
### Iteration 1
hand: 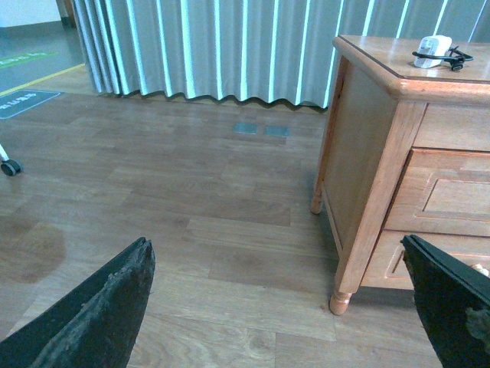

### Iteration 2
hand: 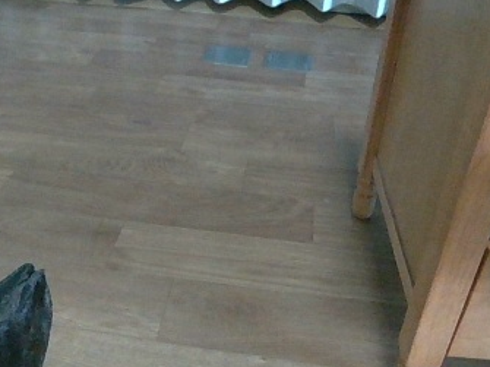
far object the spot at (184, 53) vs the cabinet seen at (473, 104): the spot at (184, 53)
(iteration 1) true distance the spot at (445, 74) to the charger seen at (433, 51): 4 centimetres
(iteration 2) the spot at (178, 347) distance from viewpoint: 76 centimetres
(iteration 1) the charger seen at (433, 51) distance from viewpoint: 41 centimetres
